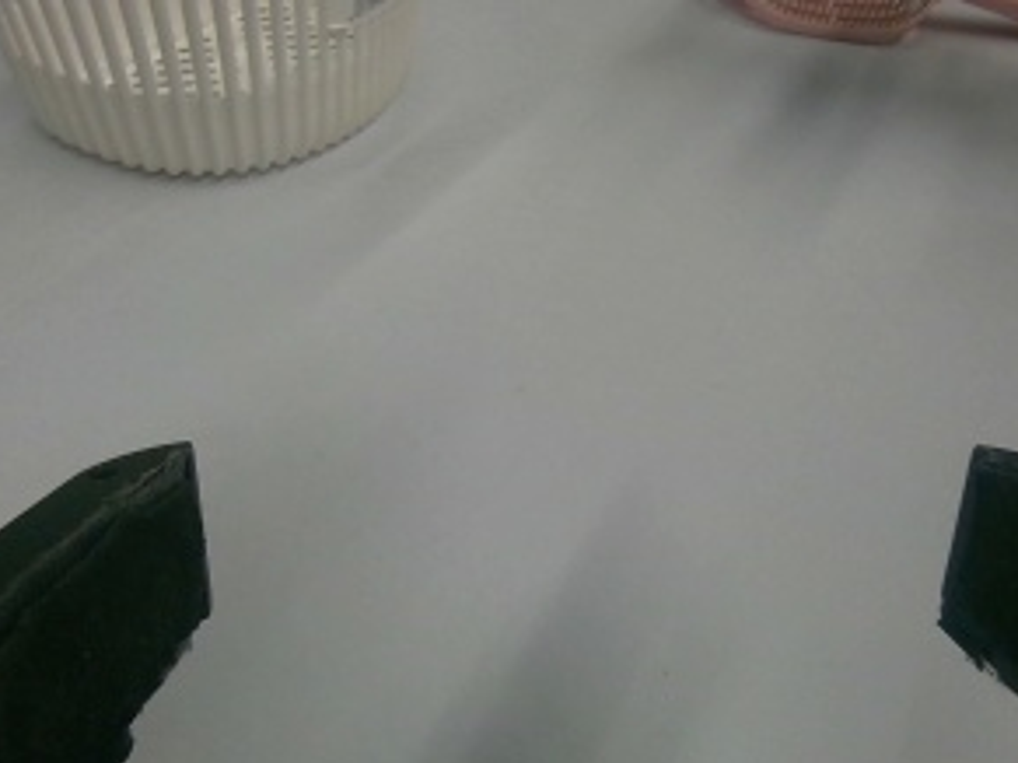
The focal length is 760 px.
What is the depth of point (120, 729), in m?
0.075
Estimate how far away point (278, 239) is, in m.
0.245
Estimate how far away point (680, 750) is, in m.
0.163
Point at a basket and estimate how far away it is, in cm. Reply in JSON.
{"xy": [180, 85], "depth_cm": 22.5}
